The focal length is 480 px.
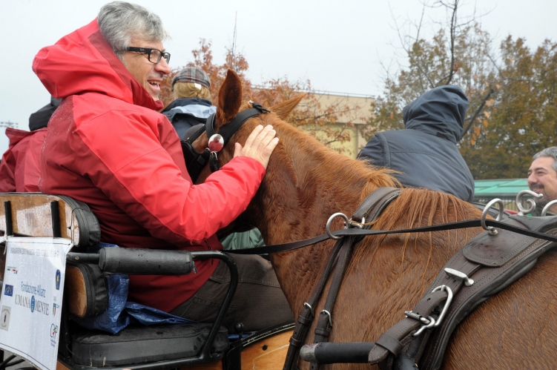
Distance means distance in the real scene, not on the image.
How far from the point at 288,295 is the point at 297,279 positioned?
0.39 ft

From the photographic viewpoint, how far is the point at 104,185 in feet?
6.34

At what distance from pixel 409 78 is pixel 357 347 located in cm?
1319

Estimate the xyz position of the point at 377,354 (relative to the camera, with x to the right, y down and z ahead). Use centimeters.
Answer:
(29, 50, 142)

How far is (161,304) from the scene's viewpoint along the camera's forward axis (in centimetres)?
222

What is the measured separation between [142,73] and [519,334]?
1973mm

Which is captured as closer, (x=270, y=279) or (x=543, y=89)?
(x=270, y=279)

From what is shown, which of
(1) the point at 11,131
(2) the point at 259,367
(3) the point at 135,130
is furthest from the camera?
(1) the point at 11,131

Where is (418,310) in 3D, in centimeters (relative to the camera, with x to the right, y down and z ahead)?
(42, 38, 144)

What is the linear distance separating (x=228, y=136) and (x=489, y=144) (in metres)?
20.4

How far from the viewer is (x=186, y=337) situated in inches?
83.5

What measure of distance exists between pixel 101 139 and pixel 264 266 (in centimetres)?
112

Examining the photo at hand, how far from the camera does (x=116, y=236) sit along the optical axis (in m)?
2.15

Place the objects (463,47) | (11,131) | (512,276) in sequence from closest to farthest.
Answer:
(512,276) < (11,131) < (463,47)

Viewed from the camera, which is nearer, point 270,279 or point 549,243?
point 549,243

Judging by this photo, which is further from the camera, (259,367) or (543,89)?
(543,89)

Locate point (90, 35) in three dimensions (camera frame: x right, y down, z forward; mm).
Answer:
(-884, -706, 2248)

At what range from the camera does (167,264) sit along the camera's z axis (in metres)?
1.89

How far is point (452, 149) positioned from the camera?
10.6ft

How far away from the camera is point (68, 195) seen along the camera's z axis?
2098mm

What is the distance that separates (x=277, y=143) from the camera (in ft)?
7.48

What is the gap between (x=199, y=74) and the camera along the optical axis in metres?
3.96

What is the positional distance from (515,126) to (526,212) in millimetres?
19650
